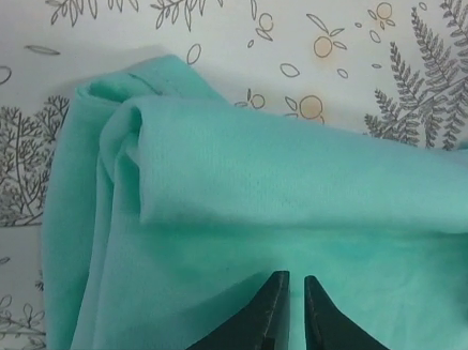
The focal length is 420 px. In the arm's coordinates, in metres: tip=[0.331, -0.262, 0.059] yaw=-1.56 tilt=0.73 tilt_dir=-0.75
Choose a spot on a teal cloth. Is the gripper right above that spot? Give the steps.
Teal cloth: at (185, 194)
Where the gripper would land: (278, 271)
Gap right in the picture ≈ -0.039 m
Gap up in the picture ≈ 0.040 m
Picture right, in the arm's axes = (cos(yaw), sin(yaw)) = (cos(-1.56), sin(-1.56)) = (0.011, -1.000)
Picture up, in the arm's axes = (-sin(yaw), cos(yaw)) = (1.000, 0.011)
Move = gap right × picture right + gap up × picture up = -0.039 × (0.011, -1.000) + 0.040 × (1.000, 0.011) = (0.040, 0.039) m
Goal = tip + move = (0.331, -0.262) + (0.040, 0.039) = (0.371, -0.223) m
Length of the move = √(0.040² + 0.039²) = 0.056 m
Lined up (within 0.02 m)? 0.056 ≥ 0.02, so no
